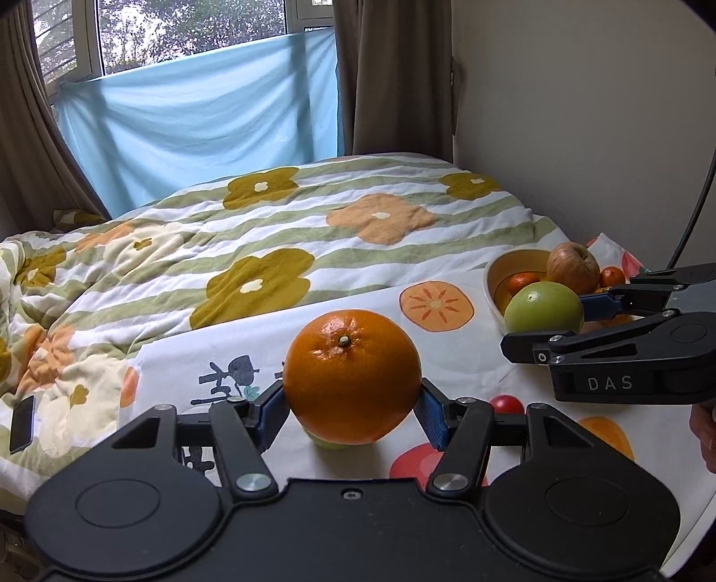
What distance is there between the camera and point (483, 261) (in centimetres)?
70.3

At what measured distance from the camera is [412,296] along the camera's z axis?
375mm

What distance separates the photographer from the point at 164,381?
0.293m

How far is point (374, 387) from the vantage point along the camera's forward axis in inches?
4.62

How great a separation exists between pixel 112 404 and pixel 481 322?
59.9cm

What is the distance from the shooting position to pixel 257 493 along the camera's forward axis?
58 millimetres

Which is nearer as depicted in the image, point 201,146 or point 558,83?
point 558,83

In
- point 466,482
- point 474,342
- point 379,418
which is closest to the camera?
point 466,482

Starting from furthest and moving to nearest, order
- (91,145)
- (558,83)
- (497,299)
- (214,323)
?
(91,145), (558,83), (214,323), (497,299)

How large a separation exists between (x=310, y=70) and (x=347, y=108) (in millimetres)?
256

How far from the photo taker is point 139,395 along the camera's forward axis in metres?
0.278

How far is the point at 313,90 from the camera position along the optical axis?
4.153 ft

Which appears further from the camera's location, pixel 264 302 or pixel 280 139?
pixel 280 139

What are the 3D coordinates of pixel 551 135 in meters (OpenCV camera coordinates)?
(0.665, -0.582, 0.853)

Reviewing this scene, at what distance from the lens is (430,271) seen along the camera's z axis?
705mm

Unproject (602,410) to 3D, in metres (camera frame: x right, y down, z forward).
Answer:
(0.240, 0.096, 0.244)

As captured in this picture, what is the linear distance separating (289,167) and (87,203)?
98.0 cm

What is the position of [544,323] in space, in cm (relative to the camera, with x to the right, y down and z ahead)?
(11.4, 0.8, 17.5)

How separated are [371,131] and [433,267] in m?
0.927

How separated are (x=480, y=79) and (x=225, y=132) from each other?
1112 millimetres

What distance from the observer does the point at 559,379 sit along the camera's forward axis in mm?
119

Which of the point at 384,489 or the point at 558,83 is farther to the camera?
the point at 558,83

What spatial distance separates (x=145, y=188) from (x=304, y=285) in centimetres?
116.4
